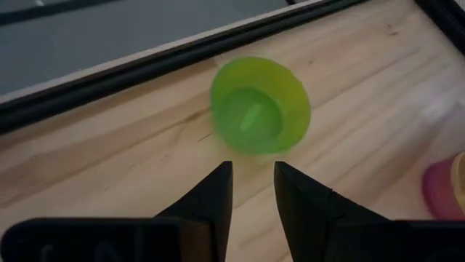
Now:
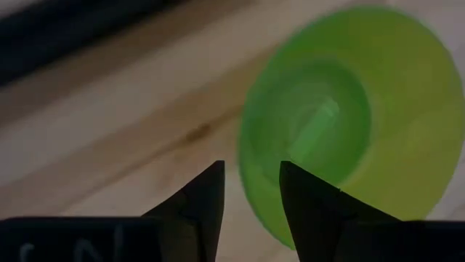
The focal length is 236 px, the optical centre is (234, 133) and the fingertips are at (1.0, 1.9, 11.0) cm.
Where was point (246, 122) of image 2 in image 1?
[215, 113]
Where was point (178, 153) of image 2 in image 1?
[181, 126]
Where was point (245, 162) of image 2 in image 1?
[218, 130]
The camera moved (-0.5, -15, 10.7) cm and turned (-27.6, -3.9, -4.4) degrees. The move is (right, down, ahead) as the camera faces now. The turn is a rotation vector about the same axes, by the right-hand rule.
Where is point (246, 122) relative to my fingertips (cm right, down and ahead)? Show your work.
Match in image 1: (215, 113)
Lens distortion: small
Without the rotation = (215, 113) rotated by (27.6, 3.9, 4.4) degrees = (236, -18)
Shift in y = -18 - 122 = -140 px
Pixels from centre = -18 - 133 = -151 px
Depth = (focal length · move down - pixels from centre · move ahead) / shift = (236 · (-15) - (-151) · 10.7) / (-140) = (-3540 - (-1615.7)) / (-140) = -1924.3 / (-140) = 13.7 cm
Right of the camera = (x - centre x) · depth / focal length = (246 - 234) · 13.7 / 236 = 0.7 cm
Down from the camera = (y - centre y) · depth / focal length = (122 - 133) · 13.7 / 236 = -0.6 cm
Offset = (right, down, depth) - fingertips = (0.7, -0.6, 13.7) - (1.0, 1.9, 11.0) = (-0.3, -2.5, 2.7) cm
Between the fingers? no
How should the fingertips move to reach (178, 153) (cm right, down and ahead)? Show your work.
Match in image 1: (181, 126)
Lens distortion: small
Without the rotation = (181, 126) rotated by (27.6, 3.9, 4.4) degrees = (197, -3)
Shift in y = -3 - 153 = -156 px
Pixels from centre = -3 - 133 = -136 px
Depth = (focal length · move down - pixels from centre · move ahead) / shift = (236 · (-15) - (-136) · 10.7) / (-156) = (-3540 - (-1455.2)) / (-156) = -2084.8 / (-156) = 13.4 cm
Right of the camera = (x - centre x) · depth / focal length = (178 - 234) · 13.4 / 236 = -3.2 cm
Down from the camera = (y - centre y) · depth / focal length = (153 - 133) · 13.4 / 236 = 1.1 cm
Offset = (right, down, depth) - fingertips = (-3.2, 1.1, 13.4) - (1.0, 1.9, 11.0) = (-4.2, -0.8, 2.4) cm
Between the fingers? no
